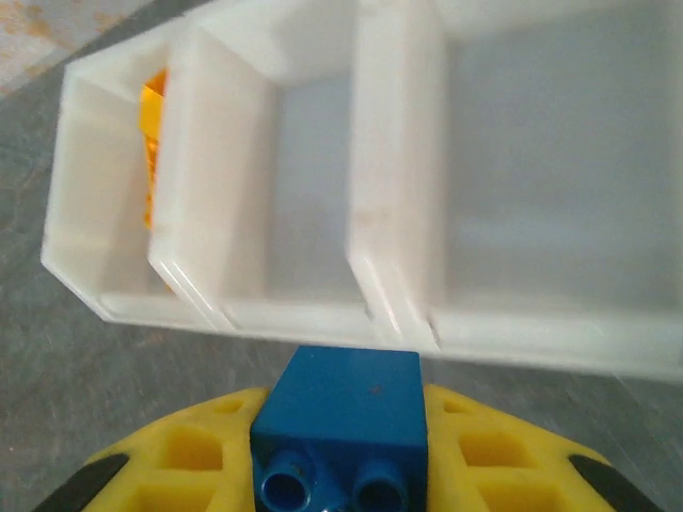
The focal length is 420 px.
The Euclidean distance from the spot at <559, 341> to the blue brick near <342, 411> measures 11.8 centimeters.
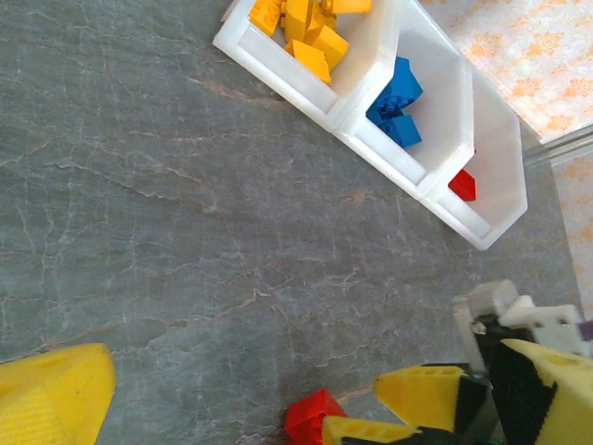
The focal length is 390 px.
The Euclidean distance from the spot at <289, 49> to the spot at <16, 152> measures 21.9 centimeters.
